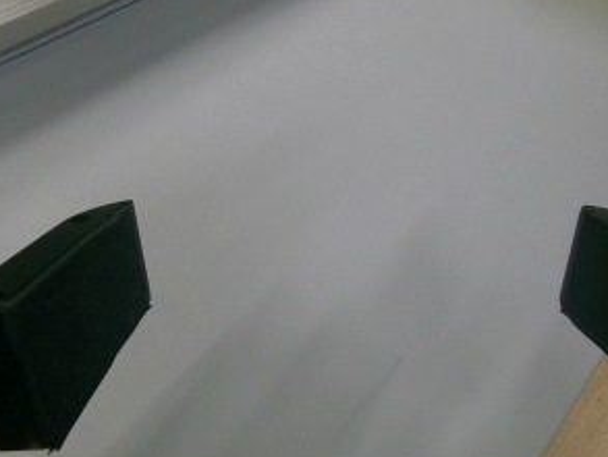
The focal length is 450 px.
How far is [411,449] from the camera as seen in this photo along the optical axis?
12.0 cm

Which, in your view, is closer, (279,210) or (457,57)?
(279,210)

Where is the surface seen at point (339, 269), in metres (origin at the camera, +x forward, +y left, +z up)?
(0.148, -0.012, -0.013)

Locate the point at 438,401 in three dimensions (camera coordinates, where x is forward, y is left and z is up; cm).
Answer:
(12.7, -3.9, -5.0)

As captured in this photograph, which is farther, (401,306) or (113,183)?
(113,183)

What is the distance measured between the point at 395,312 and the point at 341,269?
0.022 meters

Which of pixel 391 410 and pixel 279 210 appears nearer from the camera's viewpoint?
pixel 391 410

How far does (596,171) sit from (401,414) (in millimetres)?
130

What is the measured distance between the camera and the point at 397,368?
131 millimetres

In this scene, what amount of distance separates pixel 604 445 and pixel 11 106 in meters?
0.242

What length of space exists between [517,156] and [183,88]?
0.459ft

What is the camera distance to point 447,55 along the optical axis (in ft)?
0.691

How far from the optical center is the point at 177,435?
0.120 metres

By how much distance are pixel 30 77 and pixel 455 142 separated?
175mm

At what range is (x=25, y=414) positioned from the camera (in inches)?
2.61

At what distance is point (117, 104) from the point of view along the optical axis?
0.599ft

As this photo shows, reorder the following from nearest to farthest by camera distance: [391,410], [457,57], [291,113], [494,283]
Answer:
[391,410], [494,283], [291,113], [457,57]

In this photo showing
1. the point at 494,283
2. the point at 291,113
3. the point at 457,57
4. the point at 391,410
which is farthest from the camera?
the point at 457,57

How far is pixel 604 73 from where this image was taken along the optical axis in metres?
0.210

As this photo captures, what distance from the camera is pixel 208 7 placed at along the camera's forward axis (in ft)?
0.718

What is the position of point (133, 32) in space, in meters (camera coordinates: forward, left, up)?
(0.206, 0.076, 0.088)

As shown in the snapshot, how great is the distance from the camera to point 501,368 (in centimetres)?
13.2

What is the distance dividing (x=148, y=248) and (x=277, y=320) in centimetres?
4.9
